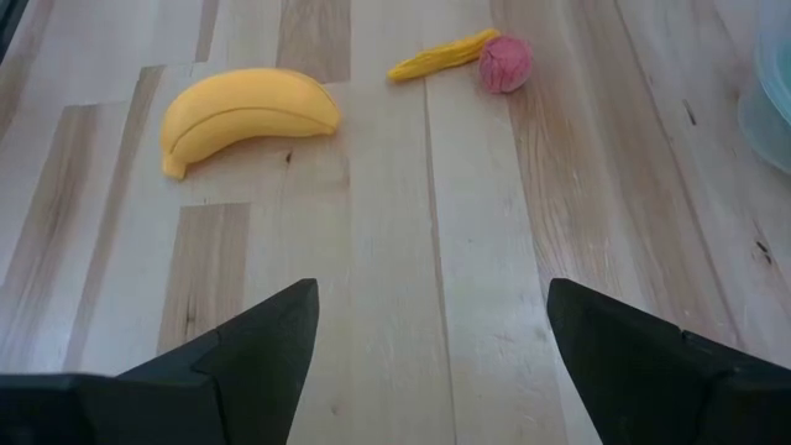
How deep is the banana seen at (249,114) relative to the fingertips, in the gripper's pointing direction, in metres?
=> 0.109 metres along the approach axis.
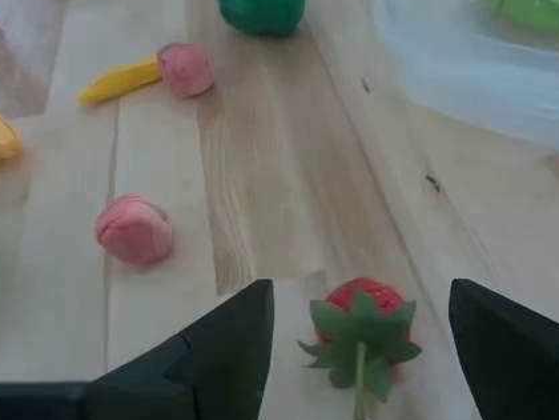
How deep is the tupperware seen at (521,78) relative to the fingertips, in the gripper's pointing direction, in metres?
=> 0.084 metres along the approach axis.
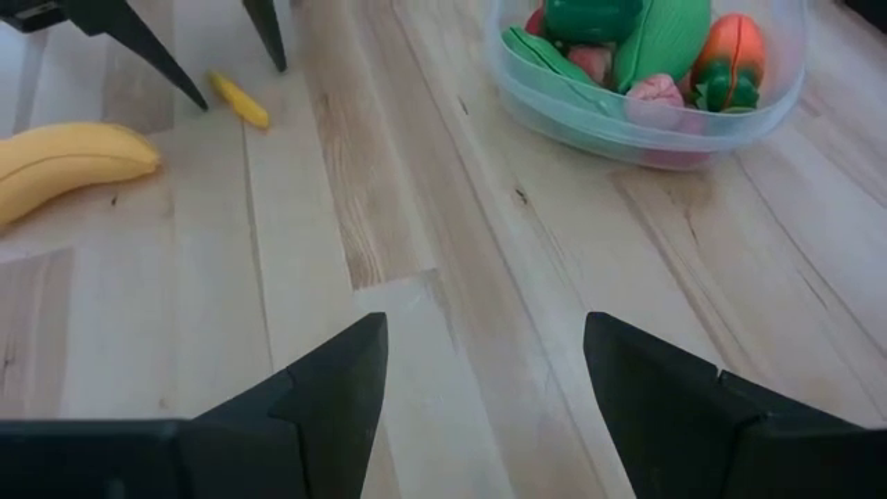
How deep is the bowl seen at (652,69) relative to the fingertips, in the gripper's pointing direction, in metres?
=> 0.171 metres along the approach axis.
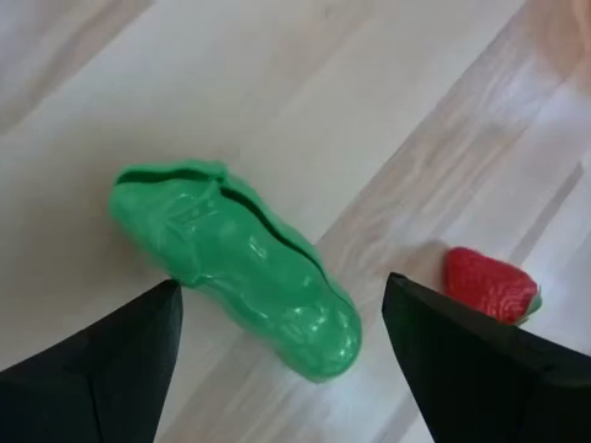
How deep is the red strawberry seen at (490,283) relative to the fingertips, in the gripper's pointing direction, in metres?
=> 0.041 metres along the approach axis.
